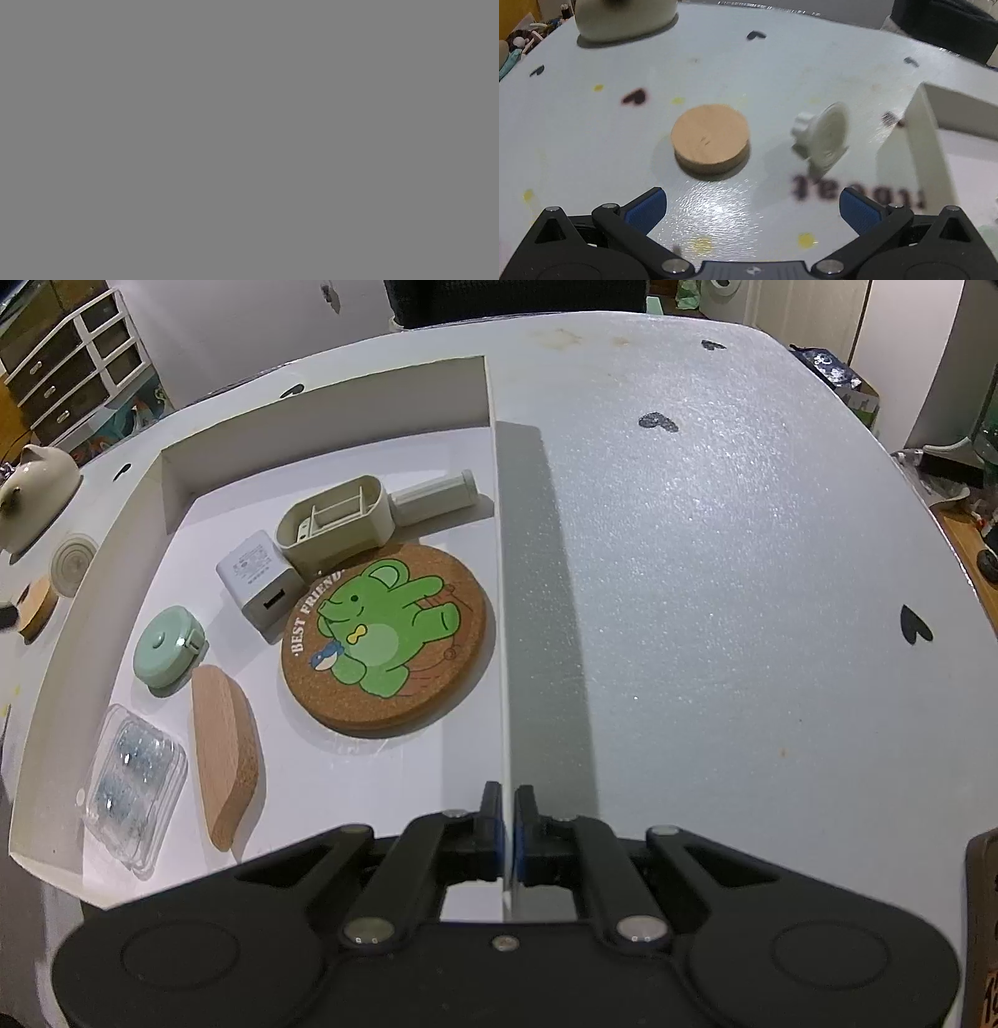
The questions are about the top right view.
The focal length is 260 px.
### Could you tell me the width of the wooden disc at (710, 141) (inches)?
Maybe 2.5 inches.

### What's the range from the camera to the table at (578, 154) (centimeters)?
About 21.1 centimeters.

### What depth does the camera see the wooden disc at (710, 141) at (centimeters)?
It's roughly 21.2 centimeters from the lens.

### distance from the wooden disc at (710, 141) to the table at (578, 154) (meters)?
Straight line: 0.134 meters.

